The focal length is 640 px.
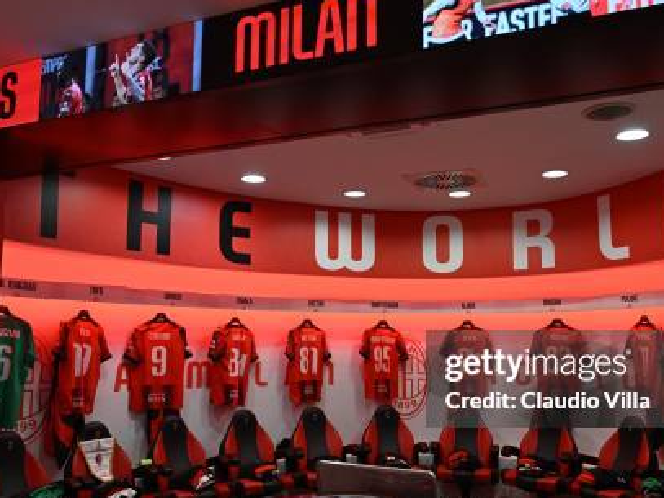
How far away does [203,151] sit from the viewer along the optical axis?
122 inches

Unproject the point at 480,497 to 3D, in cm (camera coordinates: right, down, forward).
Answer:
(140, 234, 599)

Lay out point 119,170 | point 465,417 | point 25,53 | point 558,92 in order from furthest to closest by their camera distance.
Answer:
point 465,417 → point 119,170 → point 25,53 → point 558,92

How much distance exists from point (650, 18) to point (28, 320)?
4465 millimetres

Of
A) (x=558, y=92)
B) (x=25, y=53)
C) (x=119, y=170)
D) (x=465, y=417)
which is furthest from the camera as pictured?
(x=465, y=417)

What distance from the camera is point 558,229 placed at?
19.4 feet

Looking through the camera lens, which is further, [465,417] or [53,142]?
[465,417]

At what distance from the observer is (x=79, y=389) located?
474 cm

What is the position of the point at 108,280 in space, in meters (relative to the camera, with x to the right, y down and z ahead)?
(-1.84, 0.26, 5.30)

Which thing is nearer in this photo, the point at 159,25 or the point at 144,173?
the point at 159,25

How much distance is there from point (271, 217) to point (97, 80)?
3425mm

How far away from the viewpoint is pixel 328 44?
2215 mm

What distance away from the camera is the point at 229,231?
5.75 m

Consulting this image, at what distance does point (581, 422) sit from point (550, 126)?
3.04 m

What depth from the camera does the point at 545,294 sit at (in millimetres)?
6227

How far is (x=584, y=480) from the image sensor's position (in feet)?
16.3

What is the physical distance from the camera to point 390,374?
20.6 ft

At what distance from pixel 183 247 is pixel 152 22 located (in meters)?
3.13

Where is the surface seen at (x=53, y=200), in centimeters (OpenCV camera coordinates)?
(-198, -35, 460)

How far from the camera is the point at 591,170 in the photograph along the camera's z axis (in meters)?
4.94

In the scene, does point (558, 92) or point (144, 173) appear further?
point (144, 173)

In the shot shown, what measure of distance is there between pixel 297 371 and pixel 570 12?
4.69 meters

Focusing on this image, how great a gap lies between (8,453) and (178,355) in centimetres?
146
